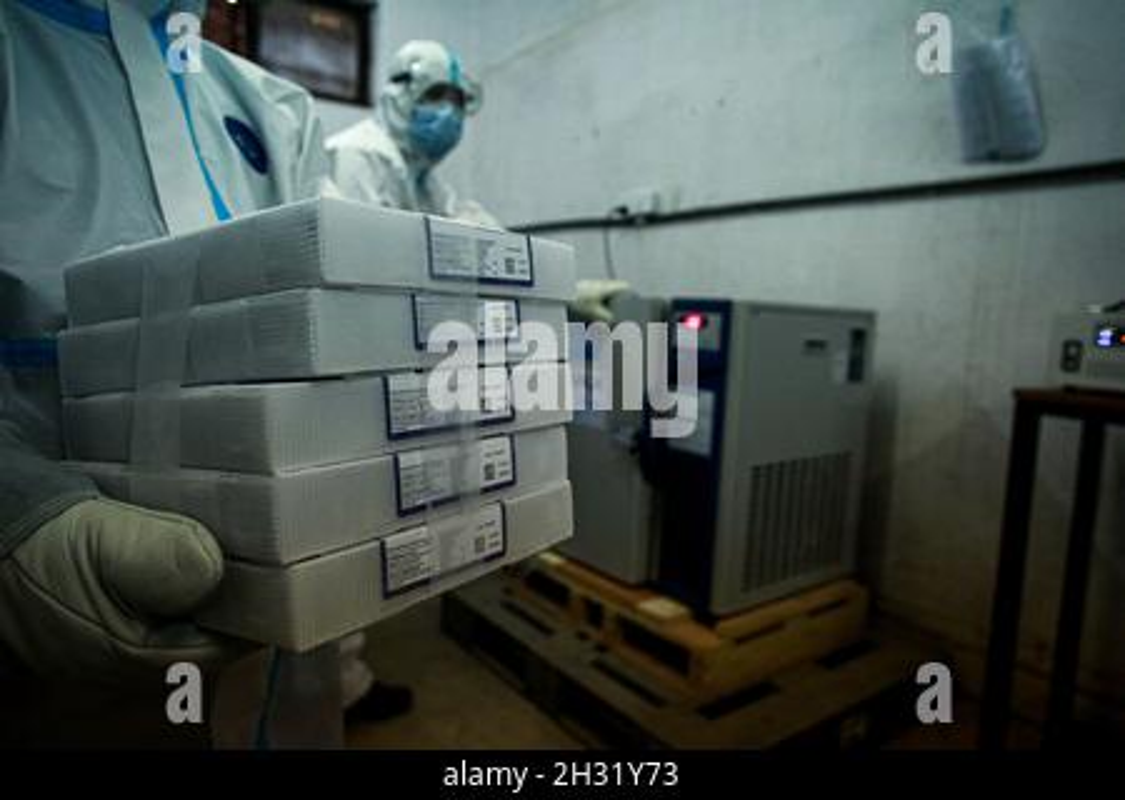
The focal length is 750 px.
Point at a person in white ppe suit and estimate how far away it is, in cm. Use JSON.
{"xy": [403, 186], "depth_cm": 201.8}
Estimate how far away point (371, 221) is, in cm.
71.8
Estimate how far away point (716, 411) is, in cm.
160.5
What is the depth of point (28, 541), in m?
0.729
